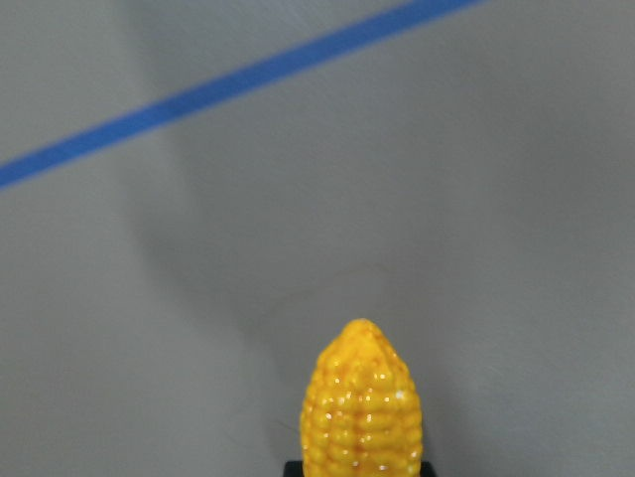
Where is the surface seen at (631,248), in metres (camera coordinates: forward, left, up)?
(0.192, -0.132, -0.005)

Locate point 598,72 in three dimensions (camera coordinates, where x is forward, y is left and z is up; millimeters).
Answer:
(185, -114, 67)

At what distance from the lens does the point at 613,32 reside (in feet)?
0.60

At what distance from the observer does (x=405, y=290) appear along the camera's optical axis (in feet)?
0.67

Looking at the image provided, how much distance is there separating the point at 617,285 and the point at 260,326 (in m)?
0.16

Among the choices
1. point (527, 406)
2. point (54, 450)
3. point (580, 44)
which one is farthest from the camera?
point (54, 450)

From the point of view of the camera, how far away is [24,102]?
0.21 metres

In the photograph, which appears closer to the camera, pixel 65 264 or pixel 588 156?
pixel 588 156

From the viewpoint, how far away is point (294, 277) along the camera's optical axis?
0.21 meters

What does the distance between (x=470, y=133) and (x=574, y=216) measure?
0.06 metres

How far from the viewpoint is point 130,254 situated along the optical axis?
0.21 metres

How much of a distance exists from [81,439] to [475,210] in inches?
8.67

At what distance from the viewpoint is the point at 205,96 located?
20.1 cm

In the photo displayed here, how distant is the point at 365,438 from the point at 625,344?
133 millimetres

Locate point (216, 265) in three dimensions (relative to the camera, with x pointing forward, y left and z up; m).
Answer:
(0.211, 0.046, -0.013)

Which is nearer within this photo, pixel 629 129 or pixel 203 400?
pixel 629 129

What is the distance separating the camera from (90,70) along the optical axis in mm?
204

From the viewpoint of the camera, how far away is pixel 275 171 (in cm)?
20.3

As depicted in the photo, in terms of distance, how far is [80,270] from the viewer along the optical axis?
0.713ft

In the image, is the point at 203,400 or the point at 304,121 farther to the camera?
the point at 203,400

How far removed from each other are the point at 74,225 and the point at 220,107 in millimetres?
89

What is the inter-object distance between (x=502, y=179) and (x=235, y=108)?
4.68 inches

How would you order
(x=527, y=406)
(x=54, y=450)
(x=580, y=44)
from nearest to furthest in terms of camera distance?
(x=580, y=44) < (x=527, y=406) < (x=54, y=450)
